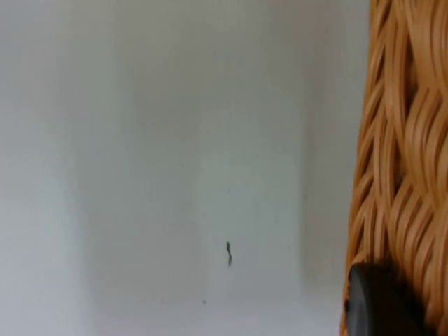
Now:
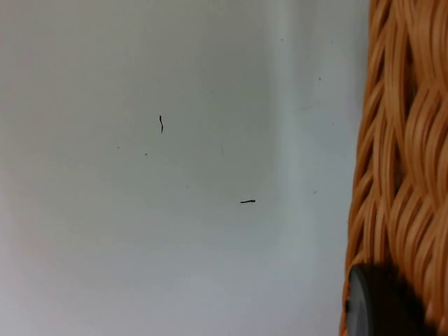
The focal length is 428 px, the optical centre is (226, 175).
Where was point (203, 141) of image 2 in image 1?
[290, 266]
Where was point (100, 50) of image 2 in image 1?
[129, 148]
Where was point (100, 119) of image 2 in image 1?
[131, 263]
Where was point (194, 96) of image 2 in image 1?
[281, 202]
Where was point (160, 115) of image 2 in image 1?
[227, 239]
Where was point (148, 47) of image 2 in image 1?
[210, 132]
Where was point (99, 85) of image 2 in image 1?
[127, 207]
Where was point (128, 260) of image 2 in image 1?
out of view
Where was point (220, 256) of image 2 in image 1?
out of view
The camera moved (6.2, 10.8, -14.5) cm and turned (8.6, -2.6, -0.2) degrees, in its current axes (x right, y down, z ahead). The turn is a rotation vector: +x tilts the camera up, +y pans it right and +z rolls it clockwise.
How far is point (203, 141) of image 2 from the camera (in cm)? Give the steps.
Match in image 1: (290, 266)
Lens distortion: small
With the camera's turn undone = (290, 266) rotated by (-8.6, 2.6, 0.2) degrees = (313, 337)
Shift in y = 337 - 141 = 196 px
Pixels from centre = 337 - 175 = 162 px
Depth = (focal length * move down - pixels from centre * move ahead) / shift = (428 * 10.8 - 162 * (-14.5)) / 196 = (4622.4 - (-2349)) / 196 = 6971.4 / 196 = 35.6 cm
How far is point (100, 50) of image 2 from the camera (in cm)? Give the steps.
Match in image 1: (129, 148)
Lens distortion: small
With the camera's turn undone = (129, 148) rotated by (-8.6, 2.6, 0.2) degrees = (149, 212)
Shift in y = 212 - 50 = 162 px
Pixels from centre = 212 - 175 = 37 px
Depth = (focal length * move down - pixels from centre * move ahead) / shift = (428 * 10.8 - 37 * (-14.5)) / 162 = (4622.4 - (-536.5)) / 162 = 5158.9 / 162 = 31.8 cm
